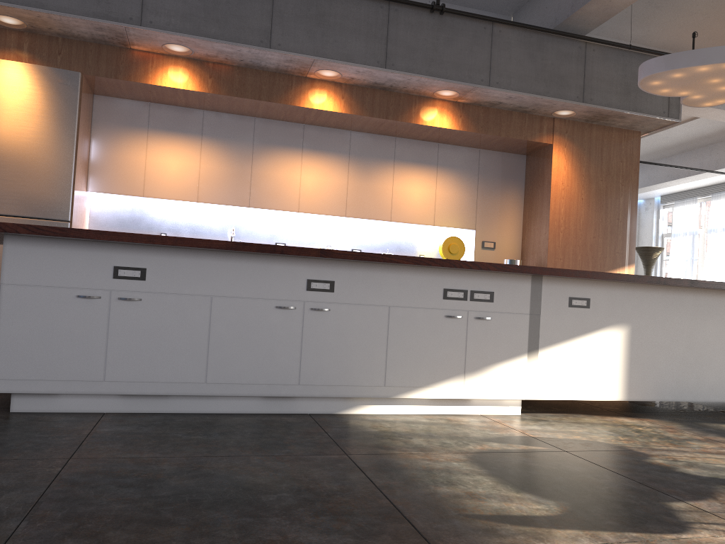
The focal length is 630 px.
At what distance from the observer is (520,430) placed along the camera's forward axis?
3.55m

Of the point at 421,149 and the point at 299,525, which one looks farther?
the point at 421,149

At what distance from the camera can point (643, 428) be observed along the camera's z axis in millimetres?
3834

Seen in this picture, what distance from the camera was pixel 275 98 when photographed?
18.7ft

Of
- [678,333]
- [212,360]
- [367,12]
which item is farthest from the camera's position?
[367,12]

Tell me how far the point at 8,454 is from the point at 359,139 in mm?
4738

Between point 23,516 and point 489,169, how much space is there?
19.3 feet

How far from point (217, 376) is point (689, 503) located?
7.83 ft

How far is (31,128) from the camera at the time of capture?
505 centimetres

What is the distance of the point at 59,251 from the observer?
326 centimetres

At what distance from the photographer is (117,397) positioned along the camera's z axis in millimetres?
3384

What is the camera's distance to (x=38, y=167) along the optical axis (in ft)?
16.6

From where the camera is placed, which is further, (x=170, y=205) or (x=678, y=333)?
(x=170, y=205)

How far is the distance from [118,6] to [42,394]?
3.17 metres

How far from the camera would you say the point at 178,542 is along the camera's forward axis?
1.67m

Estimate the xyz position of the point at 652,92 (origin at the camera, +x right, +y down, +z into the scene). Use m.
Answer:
(2.30, -1.69, 5.49)

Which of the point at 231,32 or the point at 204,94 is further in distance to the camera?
the point at 204,94

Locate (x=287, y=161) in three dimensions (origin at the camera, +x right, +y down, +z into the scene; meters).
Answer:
(-1.02, -1.24, 6.27)

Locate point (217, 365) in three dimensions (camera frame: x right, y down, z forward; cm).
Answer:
(-96, 44, 348)

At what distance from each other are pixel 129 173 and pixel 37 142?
88cm

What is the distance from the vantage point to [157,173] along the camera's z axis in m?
5.91

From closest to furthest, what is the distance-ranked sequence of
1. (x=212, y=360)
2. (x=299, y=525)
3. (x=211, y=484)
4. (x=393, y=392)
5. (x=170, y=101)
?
(x=299, y=525)
(x=211, y=484)
(x=212, y=360)
(x=393, y=392)
(x=170, y=101)

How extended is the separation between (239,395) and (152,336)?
22.5 inches
